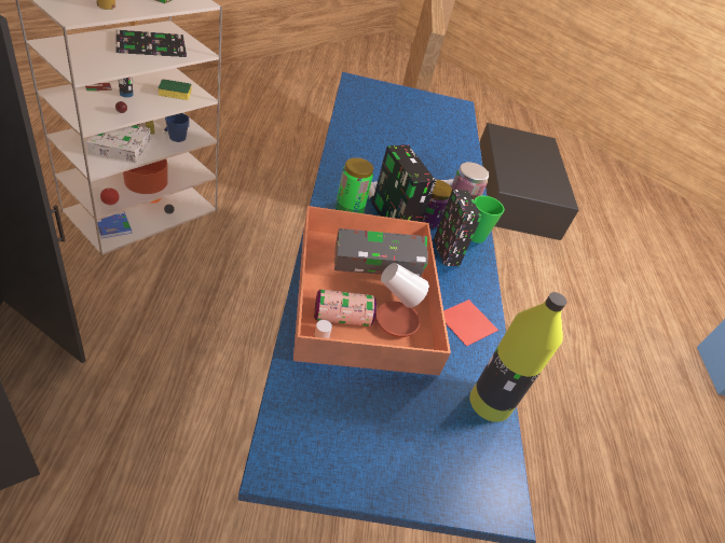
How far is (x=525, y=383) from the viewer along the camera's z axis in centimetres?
100.6

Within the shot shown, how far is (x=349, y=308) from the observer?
115.1cm

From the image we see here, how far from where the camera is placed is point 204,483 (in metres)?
1.661

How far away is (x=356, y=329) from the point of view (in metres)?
1.191

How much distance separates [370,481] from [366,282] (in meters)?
0.473

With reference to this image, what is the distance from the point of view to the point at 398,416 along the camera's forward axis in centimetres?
106.3

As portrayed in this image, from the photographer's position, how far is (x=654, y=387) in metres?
2.295

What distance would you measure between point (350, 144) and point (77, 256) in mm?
1209

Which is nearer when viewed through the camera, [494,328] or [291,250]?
[494,328]

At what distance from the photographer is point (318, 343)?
1068 mm

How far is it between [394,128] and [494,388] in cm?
106.0

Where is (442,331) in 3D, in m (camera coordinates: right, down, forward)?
(0.165, 0.123, 1.153)

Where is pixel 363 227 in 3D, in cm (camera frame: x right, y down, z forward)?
(0.2, -10.8, 138.6)

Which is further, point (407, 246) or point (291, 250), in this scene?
point (291, 250)

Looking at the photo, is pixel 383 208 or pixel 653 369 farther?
pixel 653 369

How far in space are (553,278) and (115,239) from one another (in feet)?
6.402

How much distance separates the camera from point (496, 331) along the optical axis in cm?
127.3
